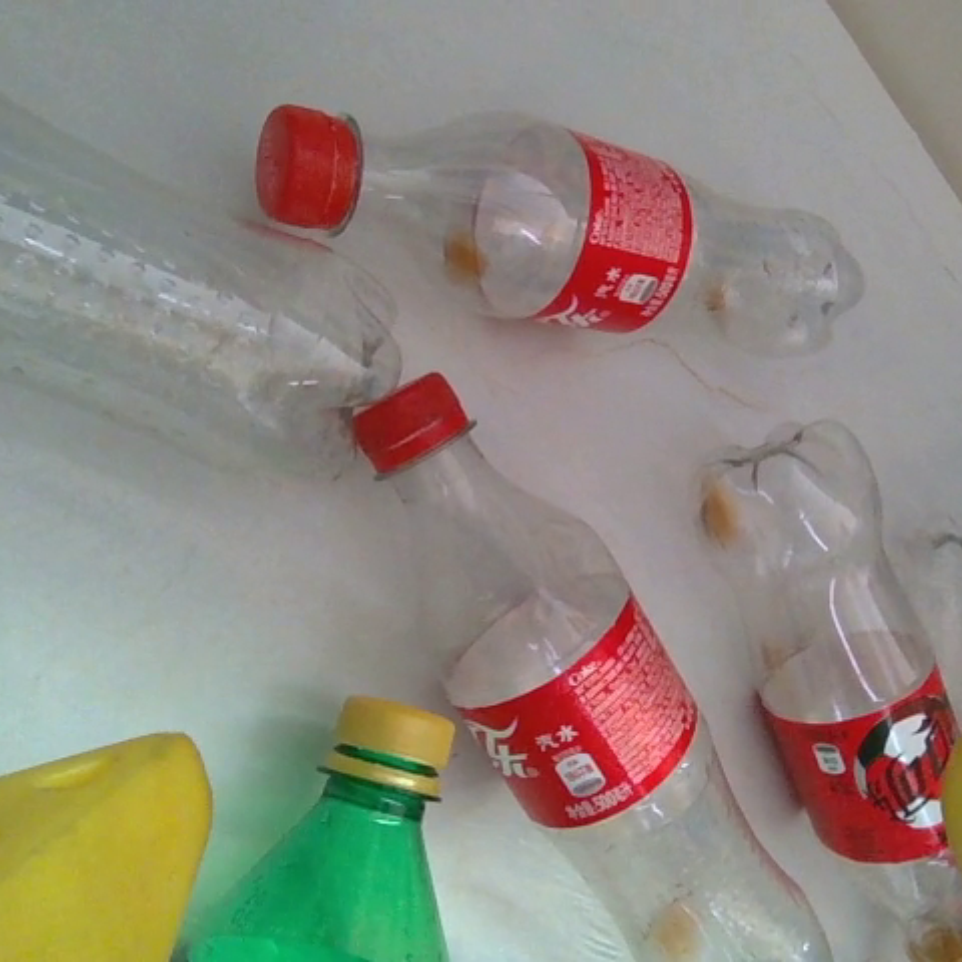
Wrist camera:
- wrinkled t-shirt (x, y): Can't see any wrinkled t-shirt.
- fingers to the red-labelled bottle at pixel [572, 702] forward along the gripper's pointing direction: 92mm.
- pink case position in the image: No pink case in view.
